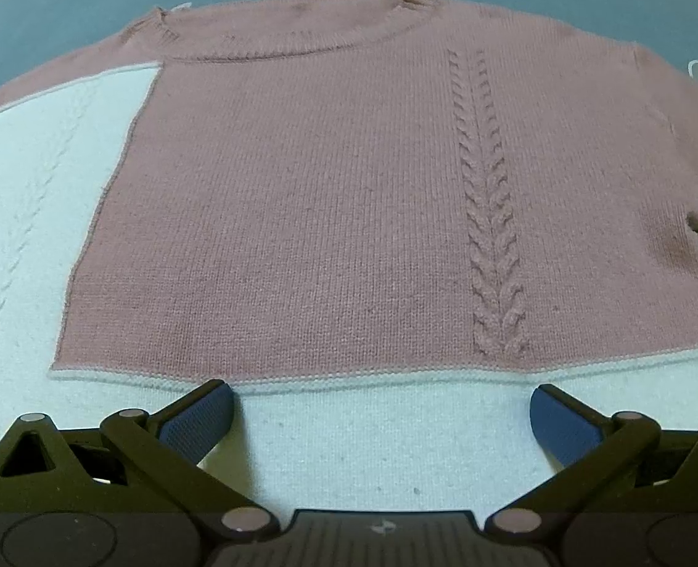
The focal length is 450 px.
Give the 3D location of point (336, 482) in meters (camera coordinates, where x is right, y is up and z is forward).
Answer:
(-0.004, -0.060, 0.130)

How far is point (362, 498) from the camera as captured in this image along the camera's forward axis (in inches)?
5.00

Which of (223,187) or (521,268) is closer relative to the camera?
(521,268)

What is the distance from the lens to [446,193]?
18.1 cm

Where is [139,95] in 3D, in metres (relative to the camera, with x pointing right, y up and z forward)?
(-0.125, 0.109, 0.234)

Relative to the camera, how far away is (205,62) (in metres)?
0.244

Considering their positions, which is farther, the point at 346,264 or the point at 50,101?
the point at 50,101

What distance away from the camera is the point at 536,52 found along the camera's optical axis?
233 mm

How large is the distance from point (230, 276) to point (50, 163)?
0.483 feet

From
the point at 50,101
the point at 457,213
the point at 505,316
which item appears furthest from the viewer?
the point at 50,101

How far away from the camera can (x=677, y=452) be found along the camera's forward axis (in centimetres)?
7.0

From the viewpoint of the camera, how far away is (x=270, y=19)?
0.266m

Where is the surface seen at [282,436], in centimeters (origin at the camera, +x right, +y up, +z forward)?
(-2.2, -4.8, 13.8)

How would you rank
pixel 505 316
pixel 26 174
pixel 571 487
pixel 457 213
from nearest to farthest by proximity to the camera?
pixel 571 487
pixel 505 316
pixel 457 213
pixel 26 174

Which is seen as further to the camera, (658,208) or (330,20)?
(330,20)

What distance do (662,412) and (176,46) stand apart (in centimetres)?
32.8

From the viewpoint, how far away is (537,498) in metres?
0.061

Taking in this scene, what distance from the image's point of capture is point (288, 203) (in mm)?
183

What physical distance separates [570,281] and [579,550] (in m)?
0.129

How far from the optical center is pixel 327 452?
13.5 cm

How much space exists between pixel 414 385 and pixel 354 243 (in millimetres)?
58

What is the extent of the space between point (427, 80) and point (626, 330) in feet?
0.516
